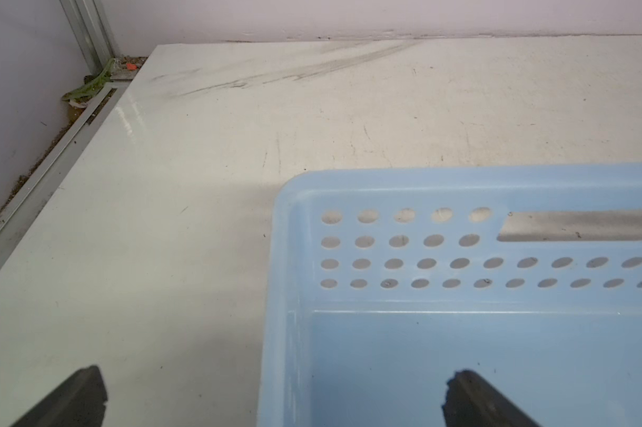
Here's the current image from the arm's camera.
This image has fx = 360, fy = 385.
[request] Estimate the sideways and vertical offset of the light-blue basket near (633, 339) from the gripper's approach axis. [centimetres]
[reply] Right: 17cm, then down: 5cm.
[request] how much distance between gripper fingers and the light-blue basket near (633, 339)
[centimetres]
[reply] Approx. 19cm.
